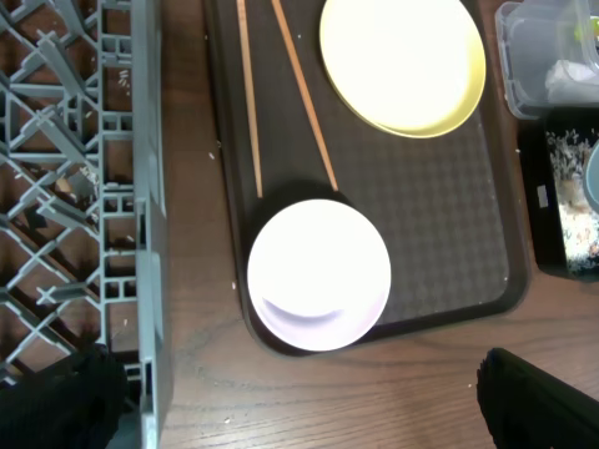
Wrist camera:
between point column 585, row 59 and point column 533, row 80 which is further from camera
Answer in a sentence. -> Comparing point column 585, row 59 with point column 533, row 80, the object at greater depth is point column 533, row 80.
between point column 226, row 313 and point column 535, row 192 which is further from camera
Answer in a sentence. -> Comparing point column 226, row 313 with point column 535, row 192, the object at greater depth is point column 535, row 192.
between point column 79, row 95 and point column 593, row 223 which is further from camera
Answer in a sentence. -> Comparing point column 79, row 95 with point column 593, row 223, the object at greater depth is point column 593, row 223.
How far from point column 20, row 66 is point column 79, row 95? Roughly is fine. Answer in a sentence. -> As the crow flies, point column 79, row 95 to point column 20, row 66 is 2 in.
